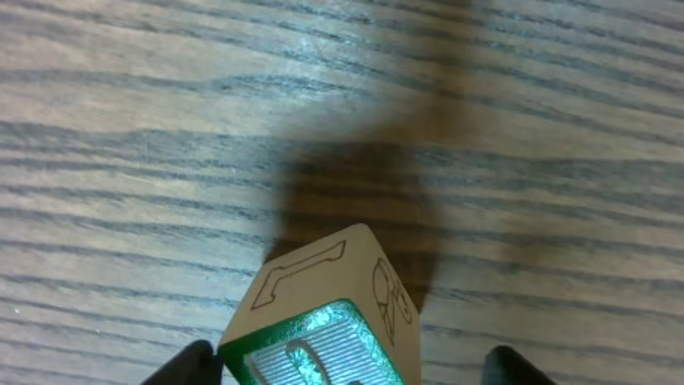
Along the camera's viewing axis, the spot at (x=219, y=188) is 11 centimeters out.
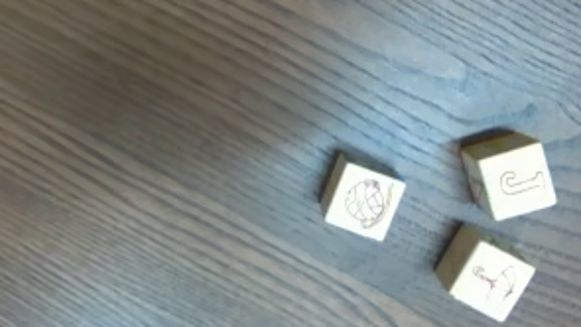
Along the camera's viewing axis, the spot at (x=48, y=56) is 31 centimeters out.
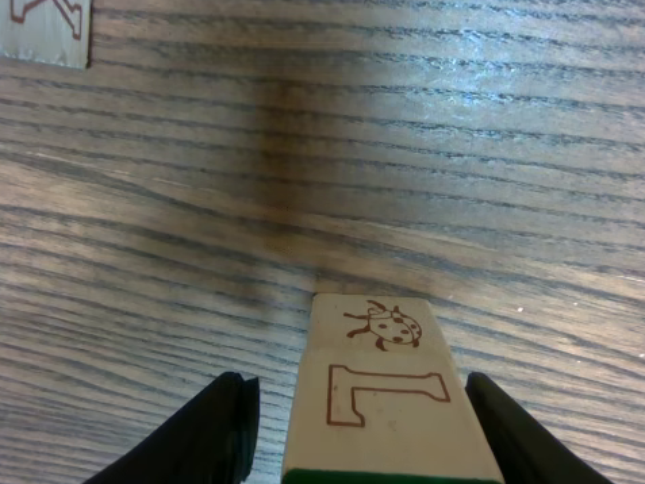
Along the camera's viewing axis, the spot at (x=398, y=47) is 10 centimeters out.
